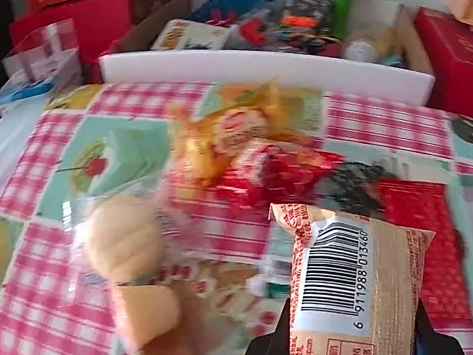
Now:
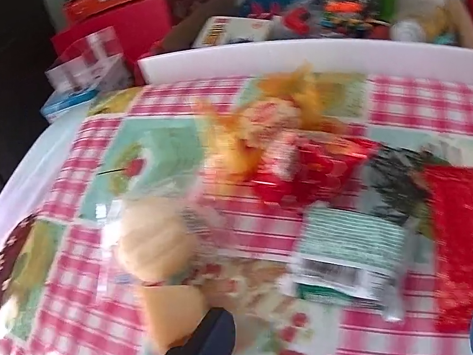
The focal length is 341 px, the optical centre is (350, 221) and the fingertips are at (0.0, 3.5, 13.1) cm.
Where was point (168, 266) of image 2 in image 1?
[138, 267]
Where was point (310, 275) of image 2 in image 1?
[281, 275]
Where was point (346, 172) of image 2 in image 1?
[311, 181]
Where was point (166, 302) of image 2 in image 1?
[144, 303]
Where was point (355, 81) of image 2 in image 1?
[313, 96]
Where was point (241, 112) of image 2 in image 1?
[213, 118]
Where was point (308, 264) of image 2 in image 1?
[279, 265]
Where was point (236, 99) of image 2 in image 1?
[199, 105]
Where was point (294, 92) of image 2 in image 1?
[264, 103]
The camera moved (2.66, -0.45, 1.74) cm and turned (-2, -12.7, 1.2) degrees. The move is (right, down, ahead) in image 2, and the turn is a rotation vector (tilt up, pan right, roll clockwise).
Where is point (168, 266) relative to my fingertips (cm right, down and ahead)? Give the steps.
In image 1: (138, 267)
Lens distortion: too large to triangulate
Depth by eye ≈ 19.1 cm
Right of the camera ≈ -11.4 cm
Down from the camera ≈ 2.8 cm
From the fingertips = (right, down, depth) - fingertips = (-11.4, 2.8, 19.1) - (0.0, 3.5, 13.1) = (-11.4, -0.7, 6.0) cm
Is that point where the fingertips would close? no
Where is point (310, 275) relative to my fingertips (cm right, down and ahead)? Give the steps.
In image 1: (281, 275)
Lens distortion: small
With the camera's turn undone = (281, 275) rotated by (2, 12.7, -1.2) degrees = (359, 263)
Disparity in x = 359 - 310 = 49 px
Pixels from centre = 359 - 350 = 9 px
Depth = (focal length × move right - pixels from centre × move ahead) / disparity = (341 × 2.66 - 9 × 1.74) / 49 = (907.06 - 15.66) / 49 = 891.4 / 49 = 18.2 cm
Right of the camera = (x - centre x) × depth / focal length = (310 - 350) × 18.2 / 341 = -2.1 cm
Down from the camera = (y - centre y) × depth / focal length = (275 - 221) × 18.2 / 341 = 2.9 cm
From the fingertips = (right, down, depth) - fingertips = (-2.1, 2.9, 18.2) - (0.0, 3.5, 13.1) = (-2.1, -0.6, 5.1) cm
Is that point where the fingertips would close? no
